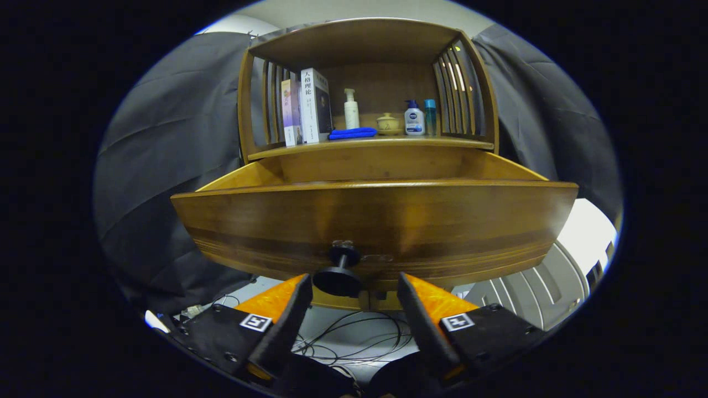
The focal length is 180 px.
[request] Tell me which of the surface at (457, 160) and the blue cloth located at (352, 133) is more distant from the lens.
[reply] The more distant is the blue cloth located at (352, 133).
[request] Tell me which of the surface at (387, 129) and the surface at (231, 203) is more distant from the lens.
[reply] The more distant is the surface at (387, 129).
[request] Tell me which of the surface at (311, 92) and the surface at (287, 257) is more distant from the lens.
[reply] The more distant is the surface at (311, 92).
[request] Tell me which of the surface at (378, 142) and the surface at (273, 112) is more distant from the lens.
[reply] The more distant is the surface at (273, 112).
